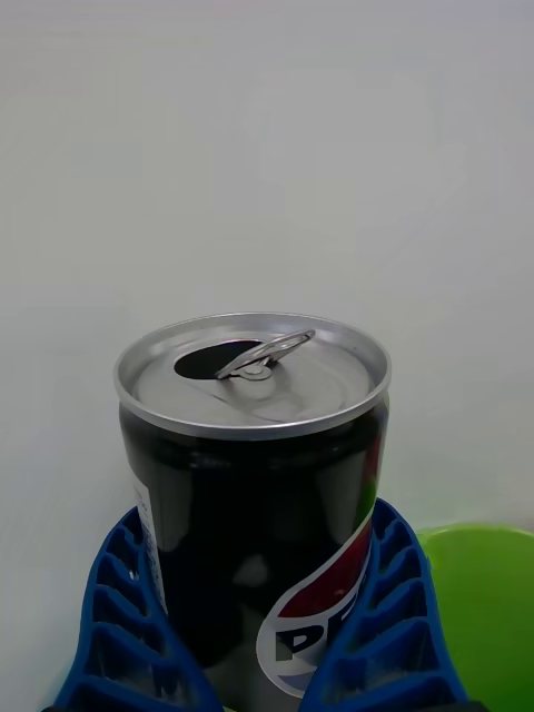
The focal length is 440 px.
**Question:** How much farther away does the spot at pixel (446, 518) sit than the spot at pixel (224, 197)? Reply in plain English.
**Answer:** It's 10.6 centimetres deeper.

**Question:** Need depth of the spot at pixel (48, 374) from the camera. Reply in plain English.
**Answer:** About 18.4 centimetres from the camera.

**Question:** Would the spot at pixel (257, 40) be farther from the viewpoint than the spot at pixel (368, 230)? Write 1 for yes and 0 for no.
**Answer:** 0

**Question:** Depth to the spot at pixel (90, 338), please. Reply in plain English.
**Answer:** Roughly 18.5 centimetres.

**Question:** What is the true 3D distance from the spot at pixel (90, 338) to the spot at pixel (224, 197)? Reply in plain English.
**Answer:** Around 8.2 centimetres, point to point.

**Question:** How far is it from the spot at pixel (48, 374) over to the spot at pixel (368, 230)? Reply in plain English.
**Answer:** Best guess: 15.7 centimetres.

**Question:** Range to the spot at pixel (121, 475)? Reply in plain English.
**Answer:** Maybe 20.9 centimetres.

